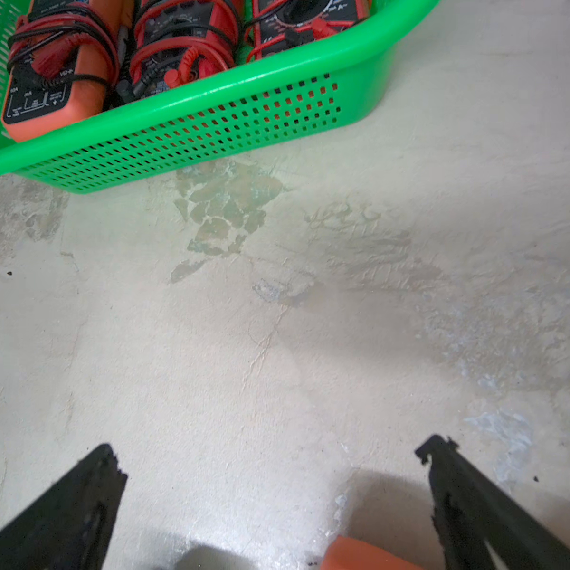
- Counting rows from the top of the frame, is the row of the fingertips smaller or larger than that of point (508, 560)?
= Smaller
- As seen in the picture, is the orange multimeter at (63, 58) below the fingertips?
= No
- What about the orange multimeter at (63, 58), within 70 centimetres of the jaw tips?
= Yes
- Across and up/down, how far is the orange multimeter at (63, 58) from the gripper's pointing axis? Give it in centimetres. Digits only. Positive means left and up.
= [17.1, 12.4]
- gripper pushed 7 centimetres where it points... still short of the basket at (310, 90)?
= Yes
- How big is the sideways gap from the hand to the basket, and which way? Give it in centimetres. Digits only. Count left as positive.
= -2.2
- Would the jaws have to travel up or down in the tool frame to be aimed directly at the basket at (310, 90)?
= up
